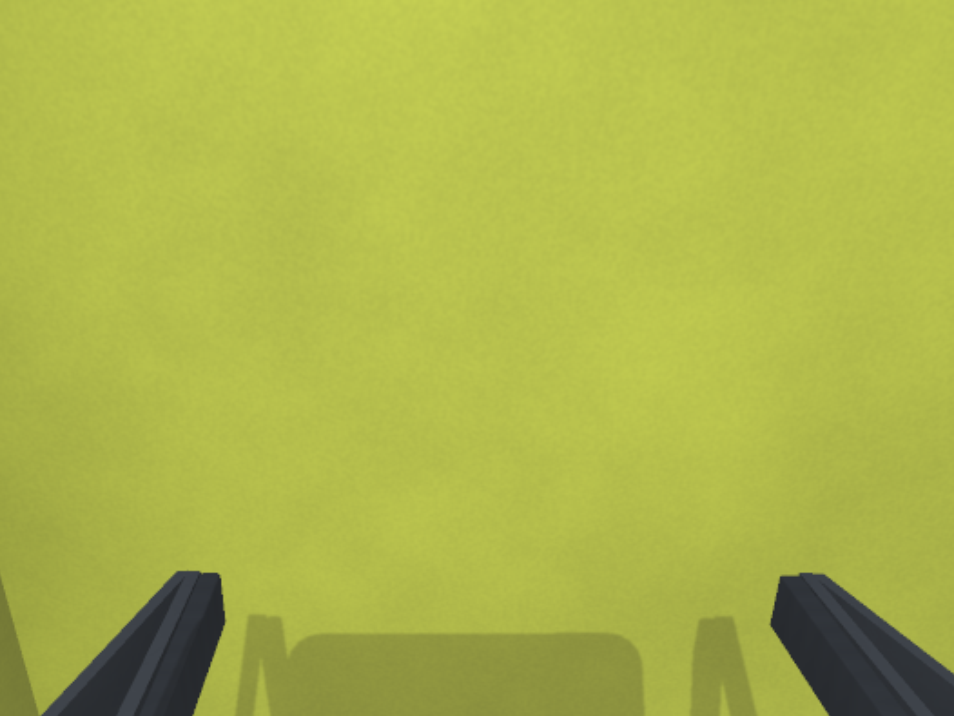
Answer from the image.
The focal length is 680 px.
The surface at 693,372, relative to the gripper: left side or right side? Right
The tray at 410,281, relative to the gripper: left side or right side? Left
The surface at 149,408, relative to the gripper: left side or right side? Left
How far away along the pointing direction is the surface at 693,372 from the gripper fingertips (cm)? Roughly 2.1 cm
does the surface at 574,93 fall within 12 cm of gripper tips Yes
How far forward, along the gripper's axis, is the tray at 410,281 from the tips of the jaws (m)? Roughly 0.021 m
